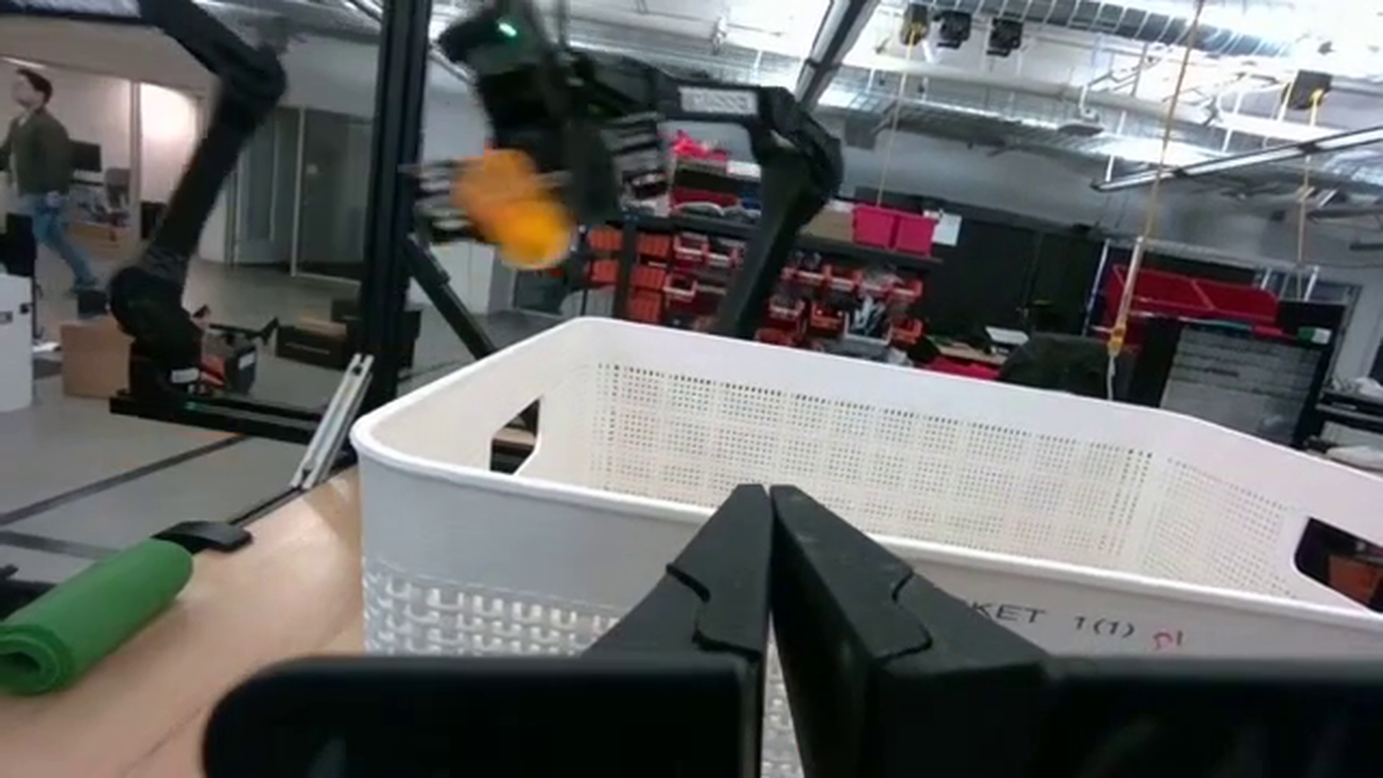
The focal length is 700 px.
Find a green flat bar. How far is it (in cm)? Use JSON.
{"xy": [98, 612], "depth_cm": 36.4}
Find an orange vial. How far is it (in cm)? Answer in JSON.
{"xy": [515, 195], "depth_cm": 40.2}
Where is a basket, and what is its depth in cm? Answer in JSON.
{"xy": [867, 476], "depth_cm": 41.5}
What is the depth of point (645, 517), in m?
0.142
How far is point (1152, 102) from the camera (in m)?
3.704
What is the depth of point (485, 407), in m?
0.230
